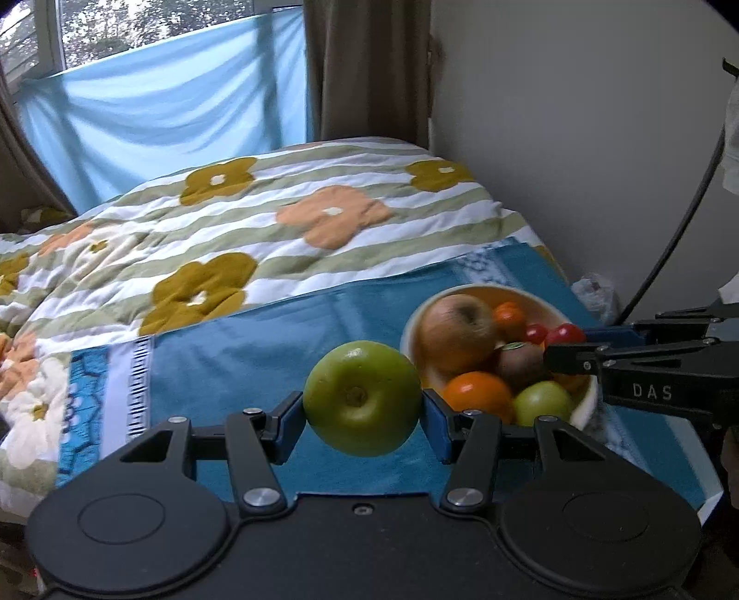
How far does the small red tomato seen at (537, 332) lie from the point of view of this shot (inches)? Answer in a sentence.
The small red tomato seen at (537, 332) has a depth from the camera of 13.0 inches.
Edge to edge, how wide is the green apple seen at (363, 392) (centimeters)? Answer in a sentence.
The green apple seen at (363, 392) is approximately 4.9 centimeters in width.
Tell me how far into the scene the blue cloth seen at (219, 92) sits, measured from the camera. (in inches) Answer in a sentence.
The blue cloth seen at (219, 92) lies at roughly 45.0 inches from the camera.
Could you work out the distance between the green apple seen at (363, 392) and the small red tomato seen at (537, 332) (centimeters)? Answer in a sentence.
The real-world distance between the green apple seen at (363, 392) and the small red tomato seen at (537, 332) is approximately 27.1 centimeters.
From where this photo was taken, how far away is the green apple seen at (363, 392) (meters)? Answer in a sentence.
Looking through the camera, the green apple seen at (363, 392) is about 0.133 meters away.
